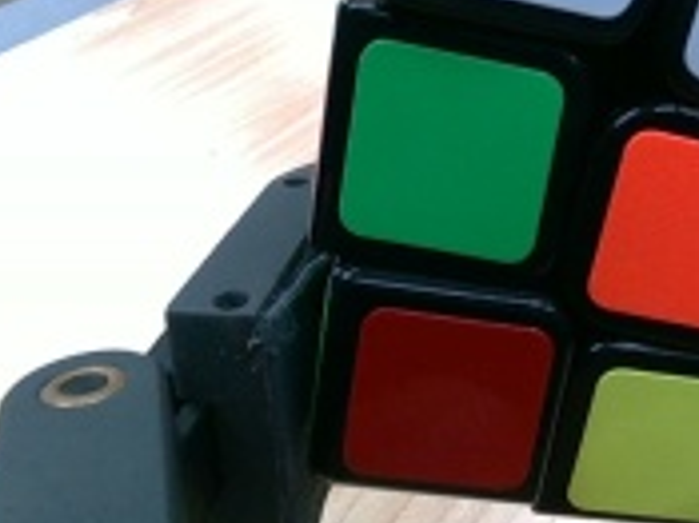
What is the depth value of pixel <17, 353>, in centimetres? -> Depth: 27.4 centimetres.
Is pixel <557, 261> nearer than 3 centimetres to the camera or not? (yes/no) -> no
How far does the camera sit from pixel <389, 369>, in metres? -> Roughly 0.081 metres.
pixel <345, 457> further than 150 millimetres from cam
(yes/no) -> no
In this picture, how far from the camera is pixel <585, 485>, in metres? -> Somewhere near 0.084 metres.
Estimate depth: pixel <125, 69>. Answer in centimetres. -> I'd estimate 41.1 centimetres.
